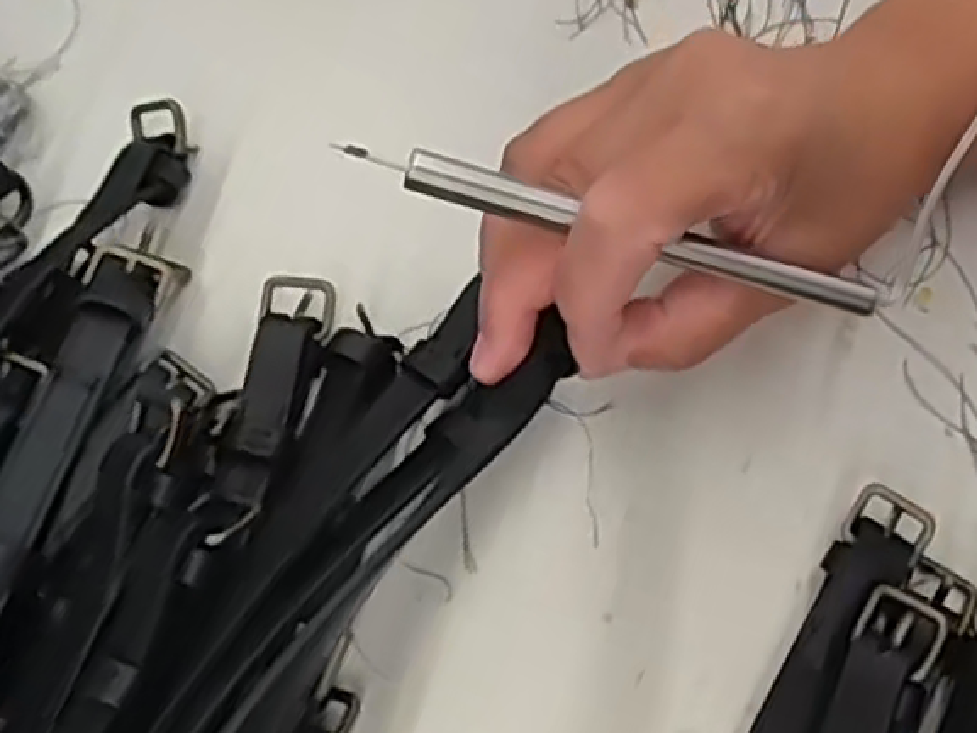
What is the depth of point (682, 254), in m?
0.25
